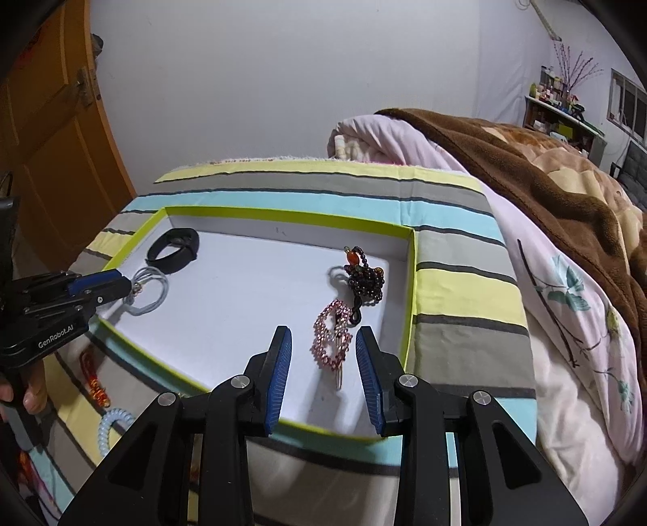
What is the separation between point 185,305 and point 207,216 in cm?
10.2

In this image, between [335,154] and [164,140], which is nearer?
[335,154]

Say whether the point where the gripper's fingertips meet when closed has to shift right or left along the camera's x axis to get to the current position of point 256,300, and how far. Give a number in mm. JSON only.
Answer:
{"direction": "left", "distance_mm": 51}

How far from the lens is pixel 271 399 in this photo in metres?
0.075

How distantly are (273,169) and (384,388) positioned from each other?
0.345m

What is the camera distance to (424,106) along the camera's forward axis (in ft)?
3.729

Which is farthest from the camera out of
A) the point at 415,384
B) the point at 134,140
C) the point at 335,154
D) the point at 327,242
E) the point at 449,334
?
the point at 134,140

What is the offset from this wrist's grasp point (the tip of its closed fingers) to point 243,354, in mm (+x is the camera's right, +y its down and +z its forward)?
(-54, 19, 27)

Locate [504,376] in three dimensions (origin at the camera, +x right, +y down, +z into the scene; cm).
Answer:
(12.3, 7.0, 12.2)

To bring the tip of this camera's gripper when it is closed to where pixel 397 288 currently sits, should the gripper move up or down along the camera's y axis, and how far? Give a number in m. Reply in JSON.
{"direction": "up", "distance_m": 0.024}

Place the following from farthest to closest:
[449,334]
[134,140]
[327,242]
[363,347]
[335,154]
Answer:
[134,140]
[335,154]
[327,242]
[449,334]
[363,347]

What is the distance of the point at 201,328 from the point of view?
17.1 centimetres

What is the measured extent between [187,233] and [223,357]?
141 millimetres

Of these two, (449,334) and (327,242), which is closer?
(449,334)

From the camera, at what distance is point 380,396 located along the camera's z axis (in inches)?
2.85

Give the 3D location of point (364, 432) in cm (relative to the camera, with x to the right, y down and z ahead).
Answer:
(2.4, 9.0, 11.7)

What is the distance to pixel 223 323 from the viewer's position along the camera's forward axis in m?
0.174

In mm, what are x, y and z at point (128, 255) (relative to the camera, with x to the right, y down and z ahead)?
(-212, -17, 213)

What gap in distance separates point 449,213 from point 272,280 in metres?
0.196

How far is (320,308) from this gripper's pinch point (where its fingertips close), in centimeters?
4.9

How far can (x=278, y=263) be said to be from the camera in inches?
8.34

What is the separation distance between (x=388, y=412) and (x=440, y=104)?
1.670 meters

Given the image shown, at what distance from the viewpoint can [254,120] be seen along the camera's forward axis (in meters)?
1.019

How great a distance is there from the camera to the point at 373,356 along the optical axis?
0.092 m

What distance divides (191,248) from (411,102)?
1.446 meters

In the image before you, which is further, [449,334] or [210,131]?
[210,131]

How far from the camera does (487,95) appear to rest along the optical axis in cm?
110.7
